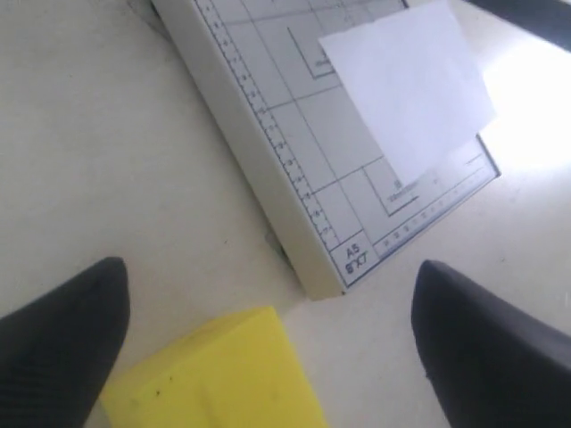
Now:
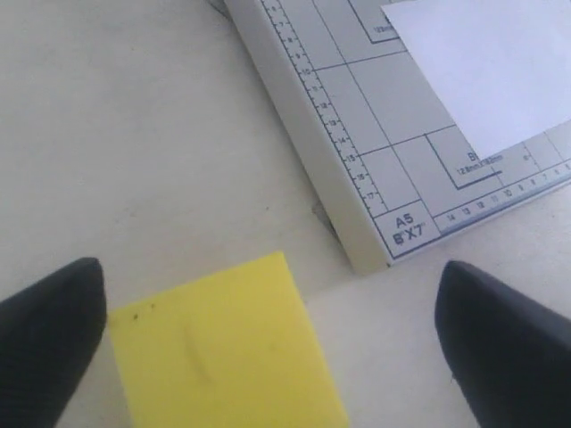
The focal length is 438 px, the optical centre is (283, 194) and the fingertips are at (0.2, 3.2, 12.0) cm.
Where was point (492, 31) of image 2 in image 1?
[405, 63]
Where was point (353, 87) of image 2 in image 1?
[303, 125]
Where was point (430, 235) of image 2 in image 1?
[372, 262]
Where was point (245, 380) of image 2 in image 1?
out of view
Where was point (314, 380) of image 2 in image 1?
[315, 417]
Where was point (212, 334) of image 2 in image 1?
[226, 396]
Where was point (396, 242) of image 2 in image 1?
[348, 271]
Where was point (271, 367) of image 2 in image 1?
[279, 414]
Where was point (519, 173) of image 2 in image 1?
[431, 196]
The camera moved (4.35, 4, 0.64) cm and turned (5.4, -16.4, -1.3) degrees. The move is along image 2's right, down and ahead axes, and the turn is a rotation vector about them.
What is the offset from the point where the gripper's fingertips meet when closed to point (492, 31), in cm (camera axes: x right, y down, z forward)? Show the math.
Match in image 1: (405, 63)
Lens distortion: small
Without the rotation = (405, 63) rotated by (-5.4, 16.4, 1.3) degrees = (554, 97)
Parallax in y = 97 - 31 = 66 px
Pixels from centre = 97 - 194 = -97 px
Depth = (focal length * move down - pixels from centre * move ahead) / parallax = (438 * 4 - (-97) * 0.64) / 66 = (1752 - (-62.08)) / 66 = 1814.08 / 66 = 27.5 cm
Right of the camera ≈ 12.9 cm
Down from the camera ≈ -10.1 cm
From the fingertips = (right, down, depth) - fingertips = (12.9, -10.1, 27.5) - (0.2, 3.2, 12.0) = (12.7, -13.3, 15.5) cm
Is that point where the fingertips would close? no
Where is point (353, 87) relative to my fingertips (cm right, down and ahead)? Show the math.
Match in image 1: (303, 125)
Lens distortion: small
Without the rotation = (303, 125) rotated by (-5.4, 16.4, 1.3) degrees = (434, 166)
Parallax in x = 434 - 353 = 81 px
Pixels from centre = 434 - 283 = 151 px
Depth = (focal length * move right - pixels from centre * move ahead) / parallax = (438 * 4.35 - 151 * 0.64) / 81 = (1905.3 - 96.64) / 81 = 1808.66 / 81 = 22.3 cm
Right of the camera = (x - centre x) * depth / focal length = (353 - 283) * 22.3 / 438 = 3.6 cm
Down from the camera = (y - centre y) * depth / focal length = (87 - 194) * 22.3 / 438 = -5.4 cm
From the fingertips = (right, down, depth) - fingertips = (3.6, -5.4, 22.3) - (0.2, 3.2, 12.0) = (3.4, -8.6, 10.3) cm
Is that point where the fingertips would close? no
